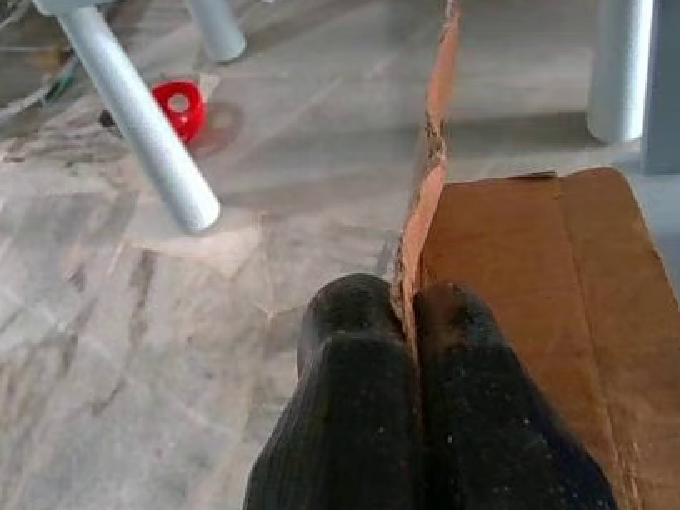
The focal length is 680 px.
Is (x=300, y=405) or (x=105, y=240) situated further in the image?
(x=105, y=240)

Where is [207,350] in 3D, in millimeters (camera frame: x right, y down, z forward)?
(-195, 141, 995)

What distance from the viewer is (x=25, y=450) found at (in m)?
0.978

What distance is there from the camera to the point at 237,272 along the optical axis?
3.485ft

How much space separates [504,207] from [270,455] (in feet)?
0.360

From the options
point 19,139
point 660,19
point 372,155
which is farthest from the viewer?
point 19,139

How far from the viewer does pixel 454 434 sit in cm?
6.3

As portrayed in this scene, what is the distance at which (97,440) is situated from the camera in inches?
37.69

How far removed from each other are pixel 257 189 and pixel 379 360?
3.610 ft

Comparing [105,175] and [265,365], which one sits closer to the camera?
[265,365]

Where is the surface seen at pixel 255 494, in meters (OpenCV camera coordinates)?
(-0.008, 0.022, 0.063)

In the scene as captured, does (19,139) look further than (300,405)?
Yes

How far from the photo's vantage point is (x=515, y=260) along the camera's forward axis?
5.87 inches

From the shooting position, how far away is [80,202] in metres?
1.258

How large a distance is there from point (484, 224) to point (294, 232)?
3.034 feet

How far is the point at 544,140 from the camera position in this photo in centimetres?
104.7

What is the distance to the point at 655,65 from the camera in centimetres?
55.3

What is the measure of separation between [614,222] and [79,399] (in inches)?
39.01

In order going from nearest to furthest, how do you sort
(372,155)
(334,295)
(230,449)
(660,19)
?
(334,295) → (660,19) → (230,449) → (372,155)

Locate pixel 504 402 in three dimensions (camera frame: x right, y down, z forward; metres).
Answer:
(0.016, 0.014, 0.066)

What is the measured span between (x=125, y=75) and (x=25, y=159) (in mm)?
597

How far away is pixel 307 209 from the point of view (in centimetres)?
109.8

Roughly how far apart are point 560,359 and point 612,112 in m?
0.935
